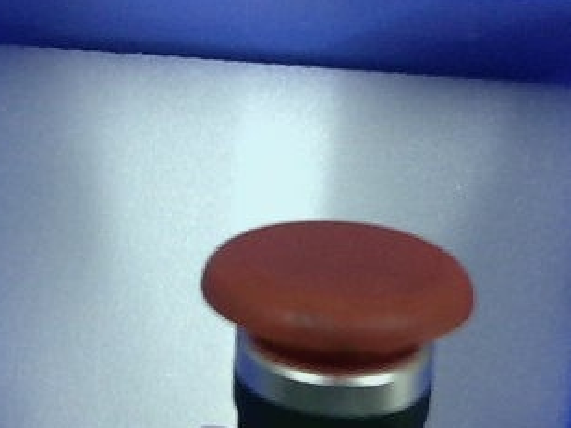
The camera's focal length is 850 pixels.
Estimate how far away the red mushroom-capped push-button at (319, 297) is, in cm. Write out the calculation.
Physical span ≈ 4.0 cm
Edges: (206, 297), (472, 297)
Apparent span = 472 - 206 = 266 px
Depth = focal length * physical span / apparent span = 850 * 4.0 / 266 = 12.8 cm
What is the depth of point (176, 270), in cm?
24.0
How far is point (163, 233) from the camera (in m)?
0.238
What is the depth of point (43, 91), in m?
0.230
